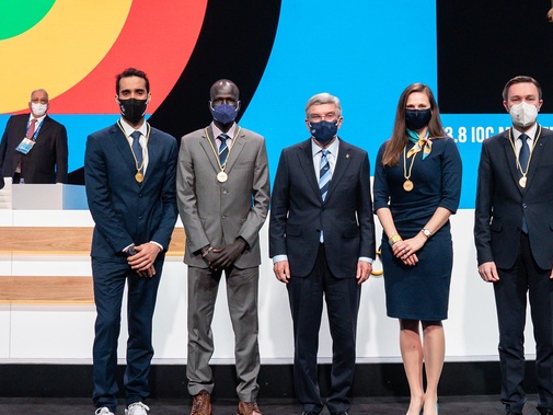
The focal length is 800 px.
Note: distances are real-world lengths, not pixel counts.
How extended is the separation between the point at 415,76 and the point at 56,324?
4889 millimetres

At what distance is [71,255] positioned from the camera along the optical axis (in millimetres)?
4662

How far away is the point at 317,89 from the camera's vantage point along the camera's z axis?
8.25m

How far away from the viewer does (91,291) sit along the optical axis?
4597 mm

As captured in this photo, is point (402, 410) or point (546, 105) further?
point (546, 105)

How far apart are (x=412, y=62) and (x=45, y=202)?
455 cm

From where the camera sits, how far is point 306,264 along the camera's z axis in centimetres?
377

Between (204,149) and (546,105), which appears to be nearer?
(204,149)

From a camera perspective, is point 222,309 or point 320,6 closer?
point 222,309

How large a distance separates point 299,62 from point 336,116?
455 cm

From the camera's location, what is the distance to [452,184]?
372 cm

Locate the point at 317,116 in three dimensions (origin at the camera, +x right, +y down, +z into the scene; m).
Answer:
(0.19, -0.43, 3.78)

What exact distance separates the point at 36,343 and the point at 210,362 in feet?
3.31

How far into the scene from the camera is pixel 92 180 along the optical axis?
3.81 metres

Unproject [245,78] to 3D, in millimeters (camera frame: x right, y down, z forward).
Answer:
(-311, -1322, 8211)

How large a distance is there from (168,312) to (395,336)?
4.21 feet

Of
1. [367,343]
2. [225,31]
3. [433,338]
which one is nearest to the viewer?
[433,338]

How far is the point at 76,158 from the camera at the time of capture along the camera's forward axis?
327 inches

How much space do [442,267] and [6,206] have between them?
13.3 ft

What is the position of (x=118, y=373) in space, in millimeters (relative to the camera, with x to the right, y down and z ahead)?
(-855, 906, 4483)

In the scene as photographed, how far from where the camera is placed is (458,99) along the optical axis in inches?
322

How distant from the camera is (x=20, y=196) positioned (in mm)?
4946

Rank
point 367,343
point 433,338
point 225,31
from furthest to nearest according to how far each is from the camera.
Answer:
point 225,31, point 367,343, point 433,338
